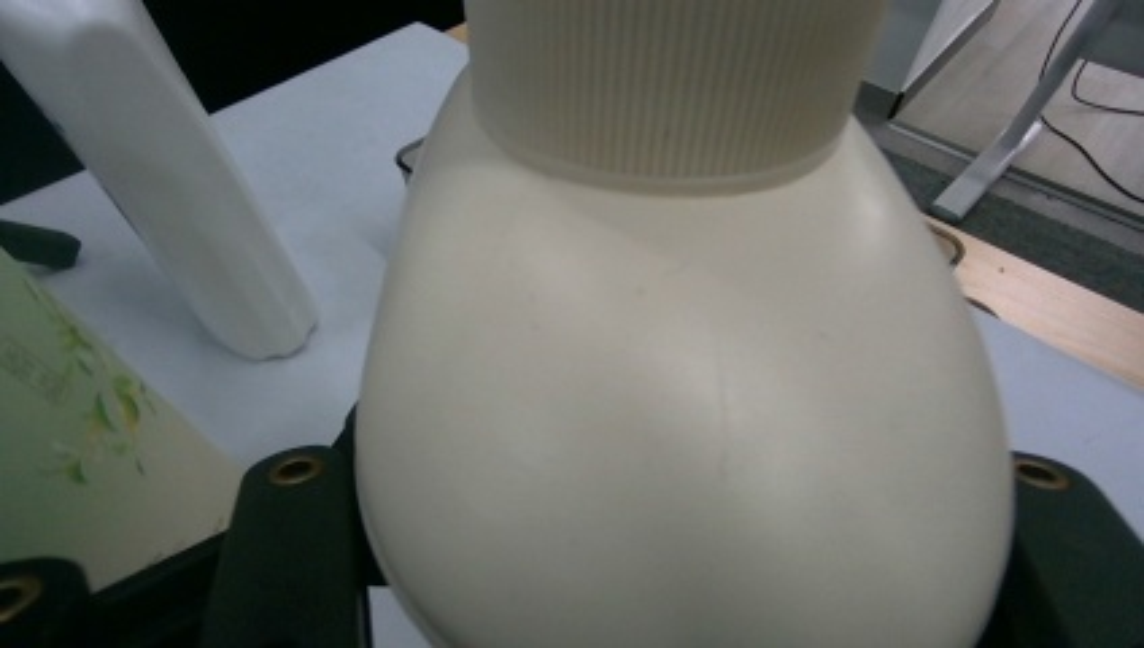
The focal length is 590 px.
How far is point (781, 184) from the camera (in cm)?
6.7
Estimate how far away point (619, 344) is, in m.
0.059
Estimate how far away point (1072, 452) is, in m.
0.295
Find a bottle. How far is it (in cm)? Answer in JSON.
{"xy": [84, 55], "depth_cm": 19.6}
